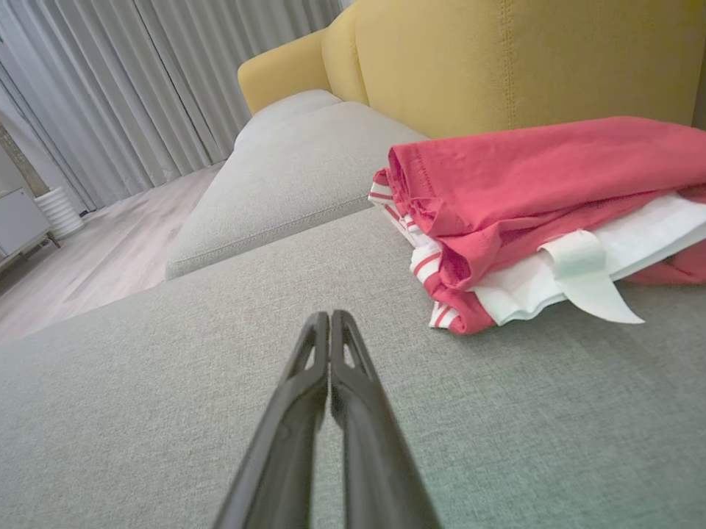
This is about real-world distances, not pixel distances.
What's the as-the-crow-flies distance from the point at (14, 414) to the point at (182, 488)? 0.205 m
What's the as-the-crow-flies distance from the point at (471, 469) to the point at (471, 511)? 0.016 m
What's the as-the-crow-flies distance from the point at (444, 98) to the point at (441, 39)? 0.090 m
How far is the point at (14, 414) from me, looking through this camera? 0.252 m
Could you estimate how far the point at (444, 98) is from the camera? 0.675 m
